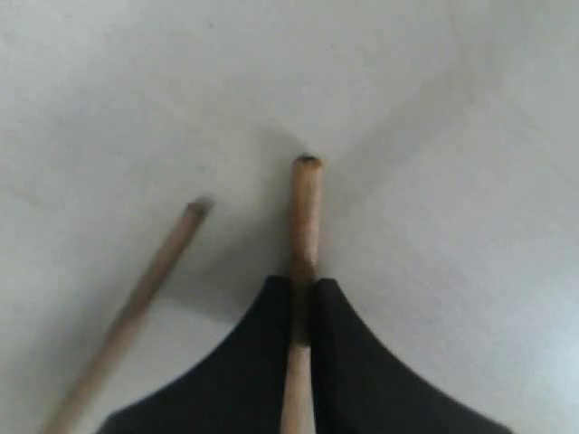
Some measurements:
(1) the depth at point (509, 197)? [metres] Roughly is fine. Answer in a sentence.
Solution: The distance from the camera to point (509, 197) is 0.11 meters.
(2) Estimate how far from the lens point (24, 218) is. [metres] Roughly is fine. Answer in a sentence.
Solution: In this image, the depth of point (24, 218) is roughly 0.09 meters.
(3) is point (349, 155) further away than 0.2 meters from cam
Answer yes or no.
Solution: No
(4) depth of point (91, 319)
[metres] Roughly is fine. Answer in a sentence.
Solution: The distance between the camera and point (91, 319) comes out to 0.11 meters.
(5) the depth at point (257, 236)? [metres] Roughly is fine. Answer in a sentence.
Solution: The camera depth at point (257, 236) is 0.10 meters.
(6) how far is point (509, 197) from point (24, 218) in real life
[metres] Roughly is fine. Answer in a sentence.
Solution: The direct distance between point (24, 218) and point (509, 197) works out to 0.11 meters.
